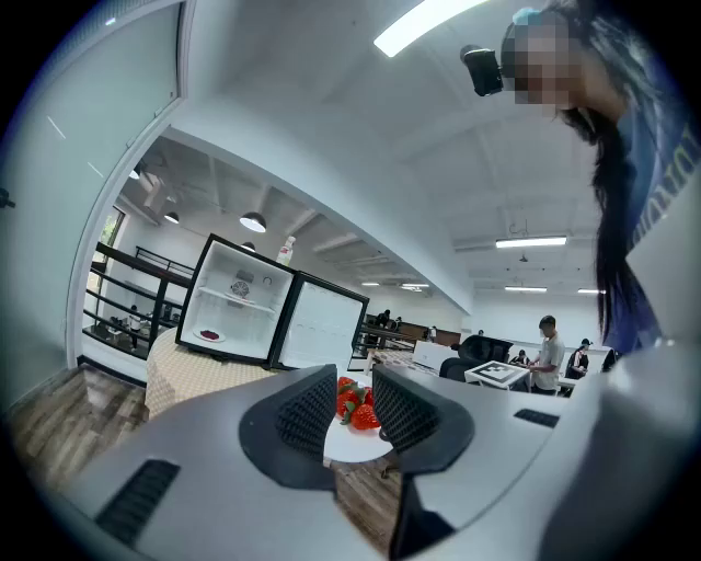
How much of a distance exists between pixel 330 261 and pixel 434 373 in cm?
469.8

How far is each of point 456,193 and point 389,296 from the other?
11.976 ft

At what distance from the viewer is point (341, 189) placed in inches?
68.63

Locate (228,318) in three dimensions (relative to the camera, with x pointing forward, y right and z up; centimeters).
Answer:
(69.5, -61.0, -17.5)

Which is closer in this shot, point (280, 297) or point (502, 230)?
point (280, 297)

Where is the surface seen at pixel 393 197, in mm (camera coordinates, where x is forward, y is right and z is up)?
(2302, 628, 1290)

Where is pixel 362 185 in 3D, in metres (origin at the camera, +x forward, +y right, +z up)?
(1.928, 0.124, 1.241)

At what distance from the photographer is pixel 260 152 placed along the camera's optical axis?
3.866ft

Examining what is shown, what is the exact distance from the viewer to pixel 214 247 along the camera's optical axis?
0.52m

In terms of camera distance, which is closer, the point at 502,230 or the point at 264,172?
the point at 264,172

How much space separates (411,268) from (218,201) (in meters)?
5.17

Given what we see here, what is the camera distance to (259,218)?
252.5cm

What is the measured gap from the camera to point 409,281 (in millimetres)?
4769

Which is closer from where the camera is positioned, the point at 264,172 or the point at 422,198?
the point at 264,172

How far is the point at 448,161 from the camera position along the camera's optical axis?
1942mm

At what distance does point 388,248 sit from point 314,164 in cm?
139.0

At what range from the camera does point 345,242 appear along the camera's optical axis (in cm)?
428.9

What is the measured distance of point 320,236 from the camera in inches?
178.83

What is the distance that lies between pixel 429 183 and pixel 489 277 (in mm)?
3705

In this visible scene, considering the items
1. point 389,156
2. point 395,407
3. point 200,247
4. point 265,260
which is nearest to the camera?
point 395,407

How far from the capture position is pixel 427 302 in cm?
501.3

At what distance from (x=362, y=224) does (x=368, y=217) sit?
0.525 feet

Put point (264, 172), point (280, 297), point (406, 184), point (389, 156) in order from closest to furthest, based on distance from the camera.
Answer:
1. point (280, 297)
2. point (264, 172)
3. point (389, 156)
4. point (406, 184)
